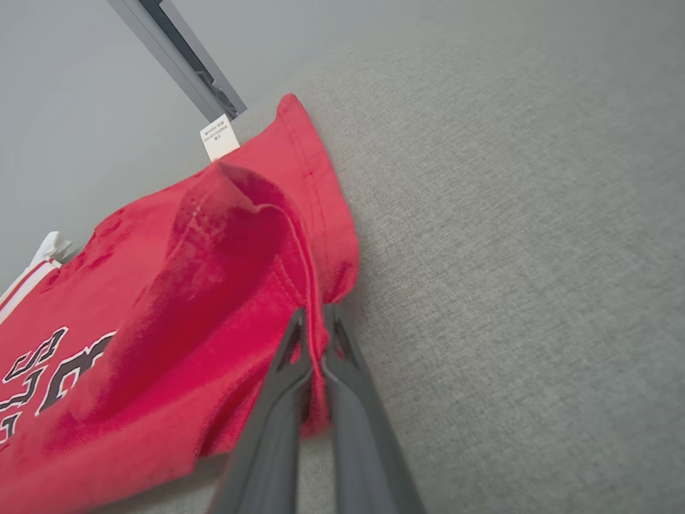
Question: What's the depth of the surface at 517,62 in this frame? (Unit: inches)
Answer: 7.2 inches

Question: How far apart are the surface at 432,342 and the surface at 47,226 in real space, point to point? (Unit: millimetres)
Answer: 827 millimetres

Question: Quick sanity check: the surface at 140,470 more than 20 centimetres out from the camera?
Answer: No

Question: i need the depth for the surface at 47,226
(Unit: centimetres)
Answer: 65.4 centimetres

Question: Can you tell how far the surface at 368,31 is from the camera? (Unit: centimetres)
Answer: 30.2 centimetres

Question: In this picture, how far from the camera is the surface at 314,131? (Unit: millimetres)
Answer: 213 millimetres

